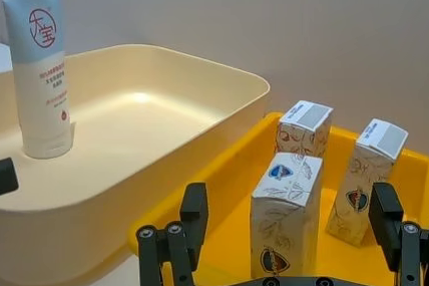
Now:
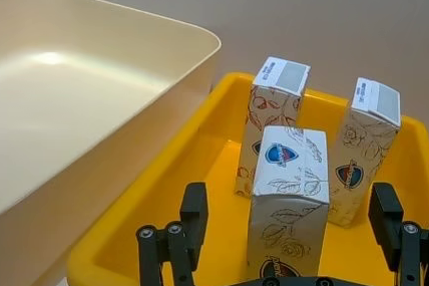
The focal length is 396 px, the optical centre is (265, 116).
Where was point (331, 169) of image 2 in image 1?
[341, 193]
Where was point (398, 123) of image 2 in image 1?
[394, 157]
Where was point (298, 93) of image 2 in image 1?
[313, 129]
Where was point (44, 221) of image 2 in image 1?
[119, 209]
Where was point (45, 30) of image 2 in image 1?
[138, 76]
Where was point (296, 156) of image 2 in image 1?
[291, 173]
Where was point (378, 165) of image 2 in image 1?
hidden
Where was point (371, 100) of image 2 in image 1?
[375, 137]
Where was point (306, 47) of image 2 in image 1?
[342, 92]
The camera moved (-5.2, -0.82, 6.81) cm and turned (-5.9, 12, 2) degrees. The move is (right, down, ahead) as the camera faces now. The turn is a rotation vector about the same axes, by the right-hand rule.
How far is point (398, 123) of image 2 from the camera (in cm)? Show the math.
In image 1: (394, 157)
Lens distortion: small
With the camera's turn undone = (394, 157) rotated by (5.9, -12, -2) degrees = (307, 112)
Shift in x = 307 - 398 = -91 px
Pixels from centre = 307 - 265 = 42 px
Depth = (focal length * move right - pixels from centre * move ahead) / shift = (396 * (-5.2) - 42 * 6.81) / (-91) = (-2059.2 - 286.02) / (-91) = -2345.22 / (-91) = 25.8 cm
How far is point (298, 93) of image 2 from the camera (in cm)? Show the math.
In image 1: (313, 129)
Lens distortion: small
With the camera's turn undone = (313, 129) rotated by (5.9, -12, -2) degrees = (229, 88)
Shift in x = 229 - 298 = -69 px
Pixels from centre = 229 - 265 = -36 px
Depth = (focal length * move right - pixels from centre * move ahead) / shift = (396 * (-5.2) - (-36) * 6.81) / (-69) = (-2059.2 - (-245.16)) / (-69) = -1814.04 / (-69) = 26.3 cm
